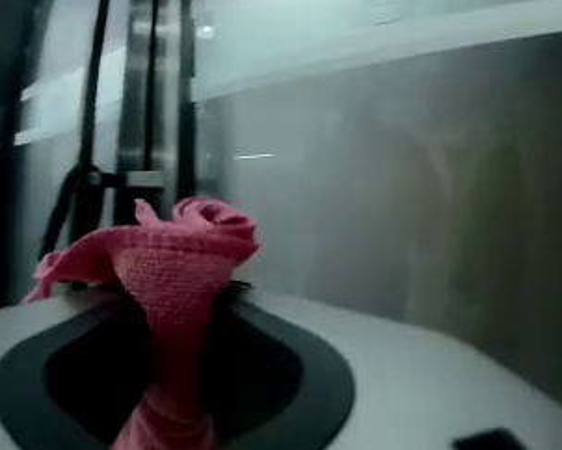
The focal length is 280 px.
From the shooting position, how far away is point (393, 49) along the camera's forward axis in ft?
1.187

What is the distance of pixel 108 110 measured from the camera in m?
0.502

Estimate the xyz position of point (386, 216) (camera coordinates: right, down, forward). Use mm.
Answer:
(136, -7, 386)

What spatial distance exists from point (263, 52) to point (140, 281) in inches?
17.90

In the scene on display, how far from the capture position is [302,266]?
0.423 m

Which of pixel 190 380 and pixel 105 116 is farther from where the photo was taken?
pixel 105 116

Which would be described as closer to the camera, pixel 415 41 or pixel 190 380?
pixel 190 380

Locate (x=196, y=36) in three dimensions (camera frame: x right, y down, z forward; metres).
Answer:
(-0.149, -0.373, 0.457)

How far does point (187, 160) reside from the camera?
1.507 feet

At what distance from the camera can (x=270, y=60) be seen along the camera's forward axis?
1.369ft

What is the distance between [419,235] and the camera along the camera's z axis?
0.374m

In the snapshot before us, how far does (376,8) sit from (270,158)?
287 millimetres

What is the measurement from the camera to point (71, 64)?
0.582 metres

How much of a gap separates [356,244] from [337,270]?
42mm

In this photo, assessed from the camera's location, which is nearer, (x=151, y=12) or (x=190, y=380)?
(x=190, y=380)

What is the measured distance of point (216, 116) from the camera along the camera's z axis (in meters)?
0.454

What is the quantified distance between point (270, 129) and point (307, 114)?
0.062 meters

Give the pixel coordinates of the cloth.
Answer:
[173,281]
